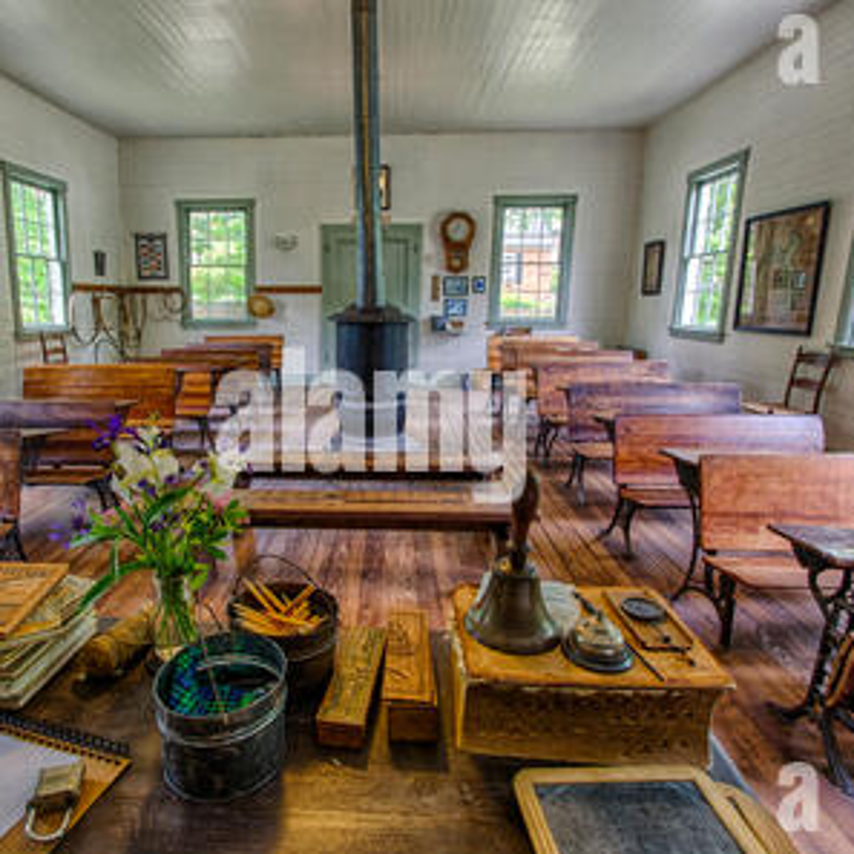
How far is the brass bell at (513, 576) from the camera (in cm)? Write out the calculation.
Edges: (536, 477), (470, 635)
True size ≈ 26.8 cm
Size in the image = sqrt((536 - 470)^2 + (635 - 477)^2) = 171 px
Focal length ≈ 620 px
Depth = focal length * true size / size in the image = 620 * 26.8 / 171 = 97.2 cm
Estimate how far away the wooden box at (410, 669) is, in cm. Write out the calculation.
Edges: (403, 611), (413, 743)
True size ≈ 21.3 cm
Size in the image = sqrt((413 - 403)^2 + (743 - 611)^2) = 132 px
Depth = focal length * true size / size in the image = 620 * 21.3 / 132 = 100.0 cm
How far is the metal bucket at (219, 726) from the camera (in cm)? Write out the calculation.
Edges: (219, 631), (219, 801)
True size ≈ 23.4 cm
Size in the image = 801 - 631 = 170 px
Depth = focal length * true size / size in the image = 620 * 23.4 / 170 = 85.3 cm
